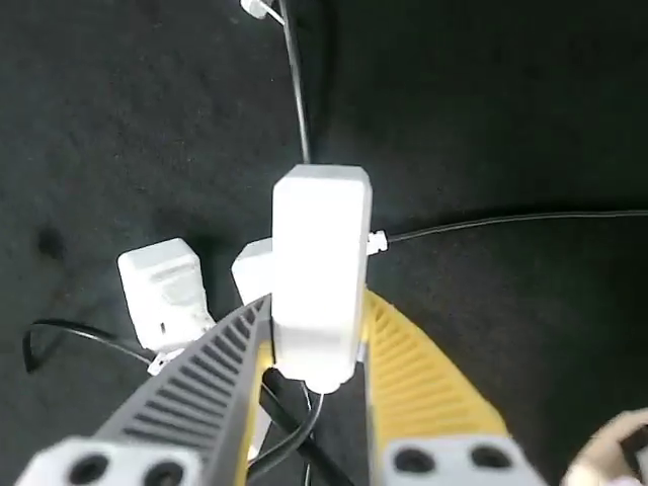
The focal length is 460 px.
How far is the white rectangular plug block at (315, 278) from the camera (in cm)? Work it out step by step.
Physical span ≈ 2.4 cm
Endpoints: (272, 278), (365, 279)
Span in the image = √((365 - 272)² + (279 - 278)²) = 93 px
Depth = focal length · physical span / span in the image = 460 · 2.4 / 93 = 11.9 cm
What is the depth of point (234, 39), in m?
0.191
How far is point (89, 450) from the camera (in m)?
0.073
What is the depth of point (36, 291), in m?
0.246
